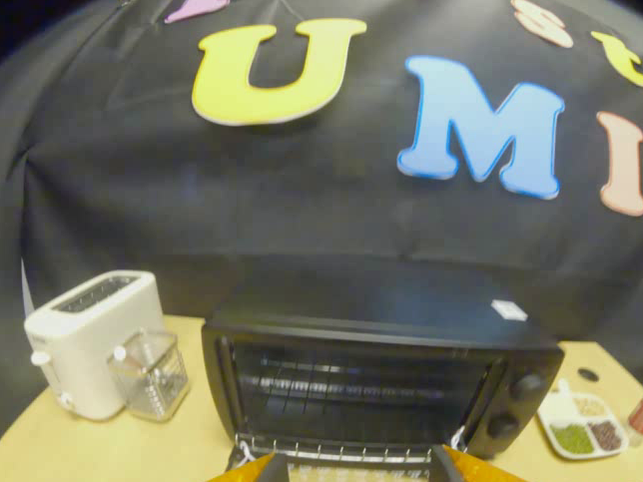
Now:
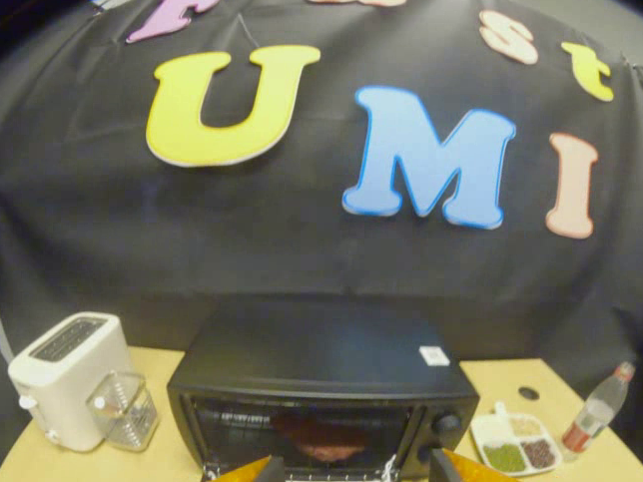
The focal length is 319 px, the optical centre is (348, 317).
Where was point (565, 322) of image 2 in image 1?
[621, 304]
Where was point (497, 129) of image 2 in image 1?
[547, 102]
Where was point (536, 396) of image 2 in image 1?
[596, 378]
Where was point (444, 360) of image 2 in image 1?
[521, 315]
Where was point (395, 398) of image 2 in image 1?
[475, 348]
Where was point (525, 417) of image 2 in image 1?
[589, 397]
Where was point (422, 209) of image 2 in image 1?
[479, 173]
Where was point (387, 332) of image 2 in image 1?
[451, 288]
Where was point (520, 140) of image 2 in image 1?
[569, 114]
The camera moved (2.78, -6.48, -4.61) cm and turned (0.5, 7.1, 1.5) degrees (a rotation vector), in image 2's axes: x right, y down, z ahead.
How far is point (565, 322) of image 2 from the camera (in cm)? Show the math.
In image 1: (621, 304)
Lens distortion: too large to triangulate
Depth by eye ~ 72.9 cm
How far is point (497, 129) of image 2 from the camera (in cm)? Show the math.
In image 1: (547, 102)
Lens distortion: too large to triangulate
Depth by eye ~ 50.8 cm
